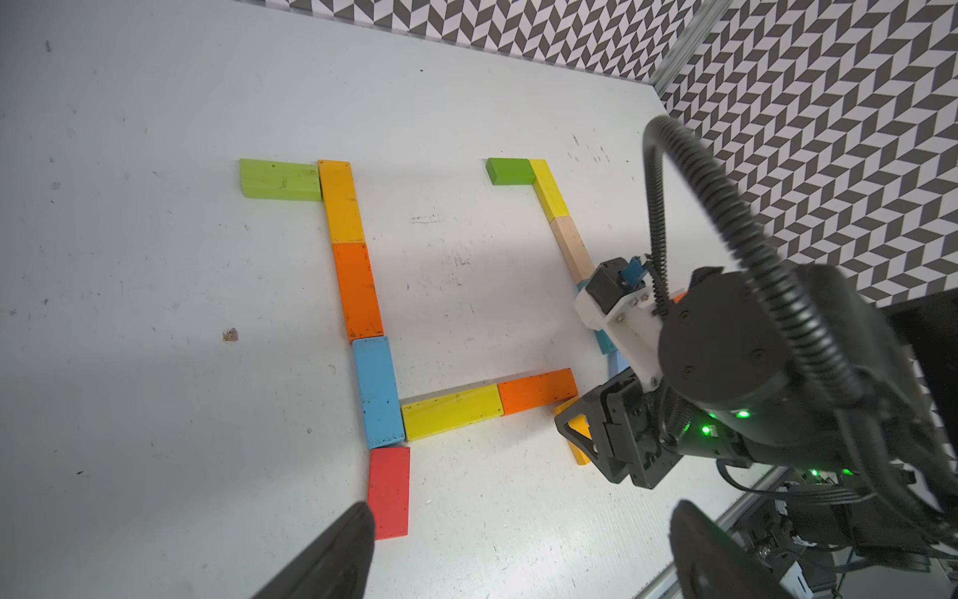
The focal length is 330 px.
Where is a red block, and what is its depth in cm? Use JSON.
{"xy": [389, 491], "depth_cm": 26.0}
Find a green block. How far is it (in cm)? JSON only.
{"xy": [281, 179], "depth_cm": 31.3}
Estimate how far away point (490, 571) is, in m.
0.278
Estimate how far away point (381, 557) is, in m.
0.253
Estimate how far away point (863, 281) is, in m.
0.557
